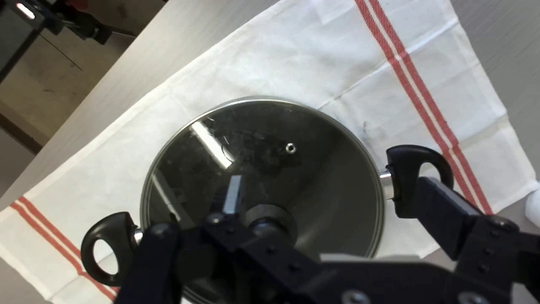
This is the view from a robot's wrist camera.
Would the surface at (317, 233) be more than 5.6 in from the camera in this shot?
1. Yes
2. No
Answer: 1
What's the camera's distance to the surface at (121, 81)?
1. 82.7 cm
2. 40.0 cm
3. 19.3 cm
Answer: 2
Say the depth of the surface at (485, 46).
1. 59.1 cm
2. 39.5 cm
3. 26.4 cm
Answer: 2
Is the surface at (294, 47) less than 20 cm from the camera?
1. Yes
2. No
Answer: 2
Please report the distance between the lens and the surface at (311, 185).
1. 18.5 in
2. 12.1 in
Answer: 2
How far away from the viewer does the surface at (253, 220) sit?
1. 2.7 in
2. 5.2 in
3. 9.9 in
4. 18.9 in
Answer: 3
